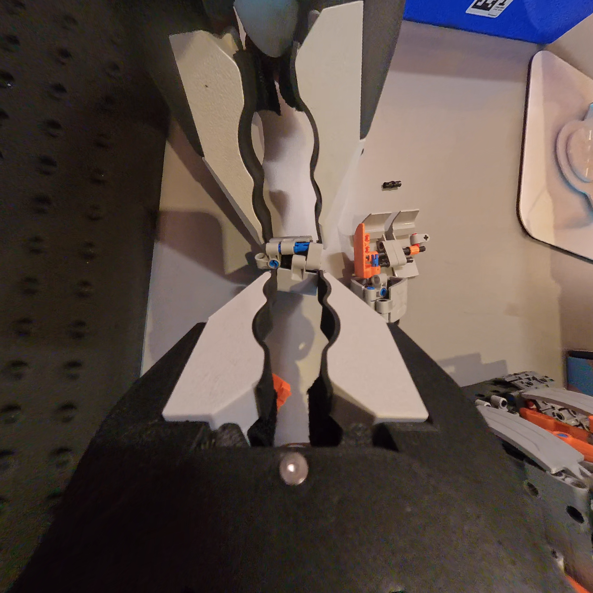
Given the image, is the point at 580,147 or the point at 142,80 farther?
the point at 580,147

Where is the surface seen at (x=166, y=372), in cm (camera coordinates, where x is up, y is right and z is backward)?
(-2.2, -3.8, -7.3)

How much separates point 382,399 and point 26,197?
0.641ft

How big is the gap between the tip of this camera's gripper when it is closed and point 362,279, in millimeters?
66

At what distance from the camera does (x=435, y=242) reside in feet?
0.756

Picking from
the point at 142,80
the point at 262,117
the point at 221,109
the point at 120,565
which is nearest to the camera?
the point at 120,565

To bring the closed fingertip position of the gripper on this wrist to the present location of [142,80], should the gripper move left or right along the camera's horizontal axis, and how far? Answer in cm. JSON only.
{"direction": "left", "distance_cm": 9.6}

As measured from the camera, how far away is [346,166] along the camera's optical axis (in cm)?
11.6

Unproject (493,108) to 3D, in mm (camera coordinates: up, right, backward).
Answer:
(198, 208, -262)

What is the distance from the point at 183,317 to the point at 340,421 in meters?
0.132

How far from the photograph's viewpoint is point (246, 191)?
0.127 m

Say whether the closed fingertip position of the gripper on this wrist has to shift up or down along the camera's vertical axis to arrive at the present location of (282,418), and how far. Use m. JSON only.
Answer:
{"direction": "down", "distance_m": 0.104}

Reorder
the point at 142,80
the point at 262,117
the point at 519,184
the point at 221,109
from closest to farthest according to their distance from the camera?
the point at 221,109 < the point at 142,80 < the point at 262,117 < the point at 519,184

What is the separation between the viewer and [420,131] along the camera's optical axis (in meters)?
0.234

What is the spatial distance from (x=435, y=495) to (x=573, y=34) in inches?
21.64

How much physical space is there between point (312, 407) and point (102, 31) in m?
0.274

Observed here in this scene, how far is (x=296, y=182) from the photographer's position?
0.645 feet

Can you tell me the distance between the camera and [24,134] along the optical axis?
0.437ft

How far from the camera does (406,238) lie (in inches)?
8.63

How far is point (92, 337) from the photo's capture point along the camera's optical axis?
13.6 centimetres

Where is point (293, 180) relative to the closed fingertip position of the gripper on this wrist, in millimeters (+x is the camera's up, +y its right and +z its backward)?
(76, -3, -44)

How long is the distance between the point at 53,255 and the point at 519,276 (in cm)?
38.1

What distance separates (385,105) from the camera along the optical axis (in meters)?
0.225

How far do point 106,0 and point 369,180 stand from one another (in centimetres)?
20.4

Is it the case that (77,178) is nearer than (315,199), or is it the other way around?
(77,178)

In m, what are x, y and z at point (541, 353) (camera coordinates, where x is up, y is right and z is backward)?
(-0.059, 0.254, -0.257)
